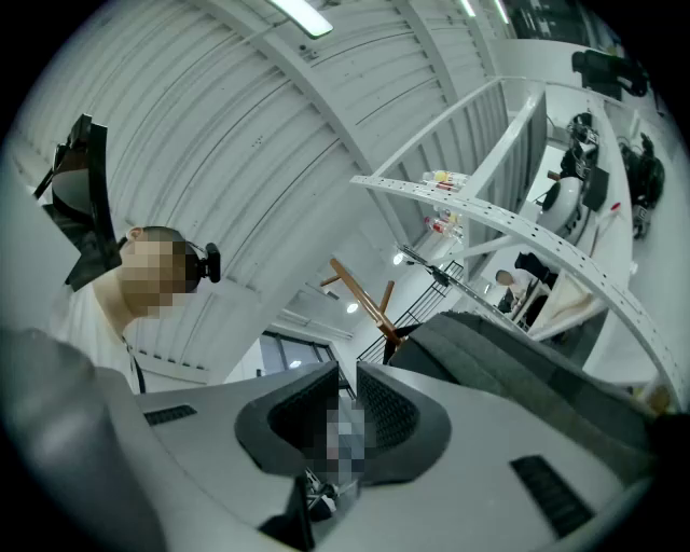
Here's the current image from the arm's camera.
Question: how far away is point 368,141 from point 253,148
[metres]
Answer: 1.1

Question: I'd like to know the distance between point 322,150 and point 410,173. [metres]
Answer: 1.1

Question: Between point 322,150 and point 280,320, which is at greater depth?
Answer: point 280,320

Question: Work out how far point 368,141 is from the camera's viewpoint. [metres]
Answer: 1.4

Question: Tell me how far it is between point 308,149 and point 280,320. [metres]
Answer: 4.2

Question: Of point 410,173 and point 308,149, is the latter farther from the camera?
Answer: yes

